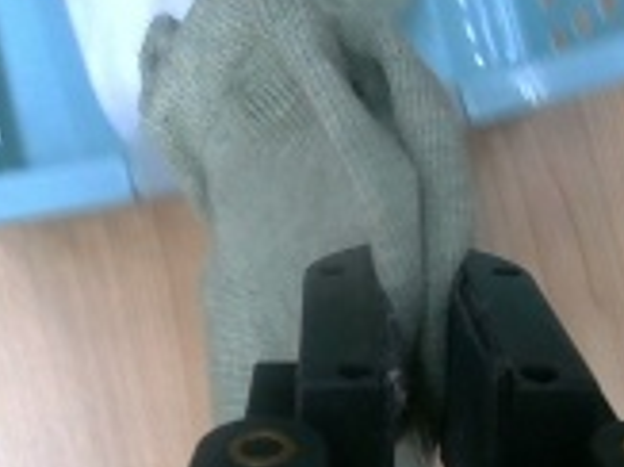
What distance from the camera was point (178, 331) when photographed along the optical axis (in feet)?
0.876

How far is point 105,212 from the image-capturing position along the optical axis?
10.59 inches

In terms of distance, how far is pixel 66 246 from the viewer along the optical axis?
0.875 feet

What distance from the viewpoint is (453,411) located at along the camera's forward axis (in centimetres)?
9.4

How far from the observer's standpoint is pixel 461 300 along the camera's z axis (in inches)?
3.77

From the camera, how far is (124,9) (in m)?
0.251

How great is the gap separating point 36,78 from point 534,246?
0.173 m

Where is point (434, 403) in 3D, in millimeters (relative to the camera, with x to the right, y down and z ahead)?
(15, 21, 103)

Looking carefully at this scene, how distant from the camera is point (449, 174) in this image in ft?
0.366

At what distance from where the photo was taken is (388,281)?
10.2 cm

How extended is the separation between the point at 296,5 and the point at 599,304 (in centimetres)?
19.6

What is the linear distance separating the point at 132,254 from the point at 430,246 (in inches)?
6.99

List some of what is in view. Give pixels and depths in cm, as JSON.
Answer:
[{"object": "grey-green sock", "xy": [312, 151], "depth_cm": 11.7}]

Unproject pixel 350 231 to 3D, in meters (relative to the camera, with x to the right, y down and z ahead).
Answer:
(0.005, 0.000, 0.110)

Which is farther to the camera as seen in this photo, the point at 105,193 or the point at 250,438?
the point at 105,193

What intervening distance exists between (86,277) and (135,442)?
0.179ft

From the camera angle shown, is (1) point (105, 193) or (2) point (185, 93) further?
(1) point (105, 193)

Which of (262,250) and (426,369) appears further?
(262,250)
